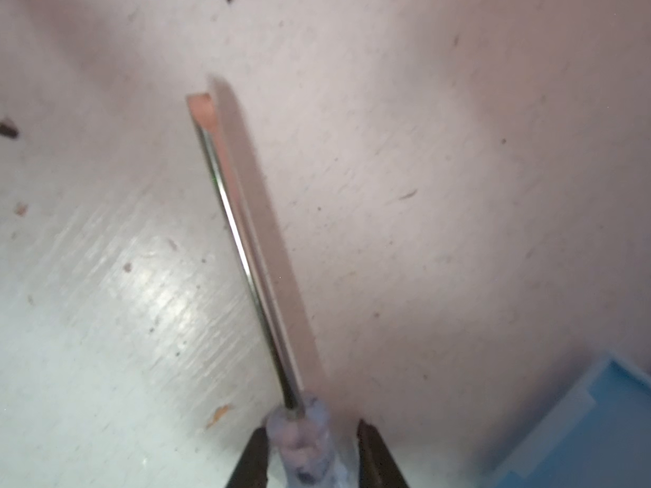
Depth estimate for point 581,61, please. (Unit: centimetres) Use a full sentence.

Point 581,61 lies at roughly 7.9 centimetres from the camera.

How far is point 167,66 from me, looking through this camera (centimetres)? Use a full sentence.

The z-distance from the camera to point 167,66 is 7.2 centimetres.

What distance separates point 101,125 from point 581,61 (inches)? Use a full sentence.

A straight line from point 101,125 to point 581,61 would be 4.1 inches long.

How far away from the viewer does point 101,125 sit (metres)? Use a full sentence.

From the viewpoint of this photo, point 101,125 is 0.074 metres away.

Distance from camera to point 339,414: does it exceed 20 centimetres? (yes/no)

no

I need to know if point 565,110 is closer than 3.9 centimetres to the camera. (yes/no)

no

